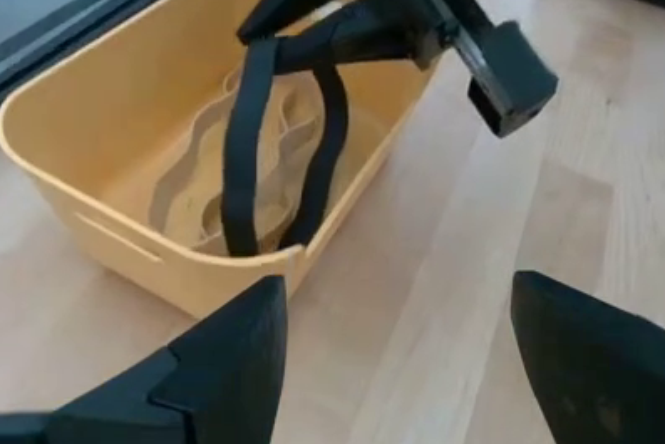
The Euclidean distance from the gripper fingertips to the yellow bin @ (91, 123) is 22 centimeters.
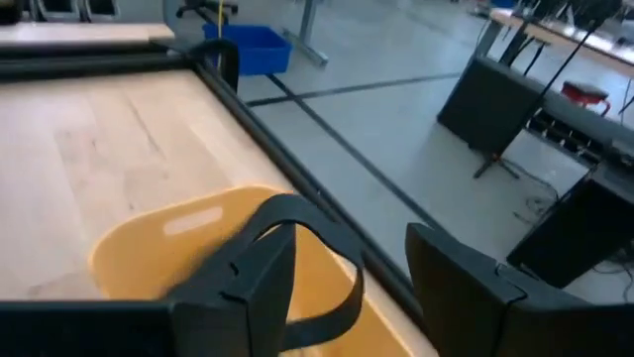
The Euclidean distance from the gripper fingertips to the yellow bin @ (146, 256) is 19 centimeters.
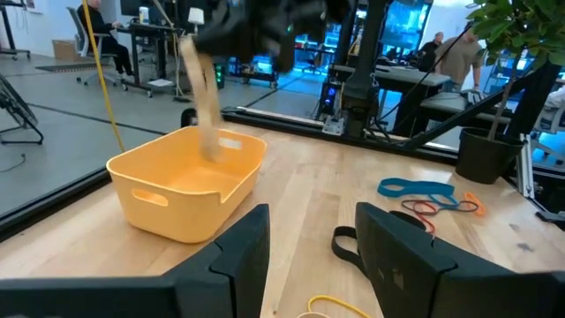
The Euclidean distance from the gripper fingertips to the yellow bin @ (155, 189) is 23 centimeters.
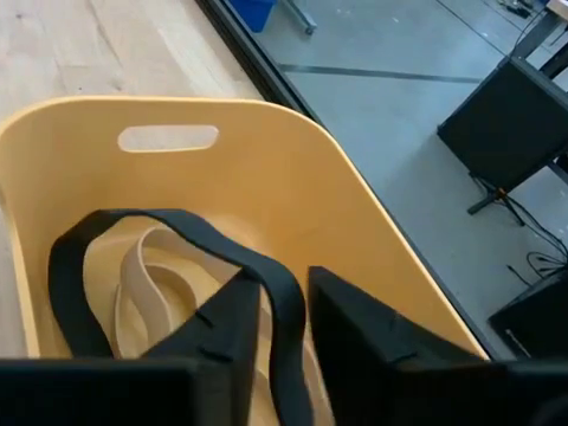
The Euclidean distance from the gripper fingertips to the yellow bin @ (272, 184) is 10 centimeters.
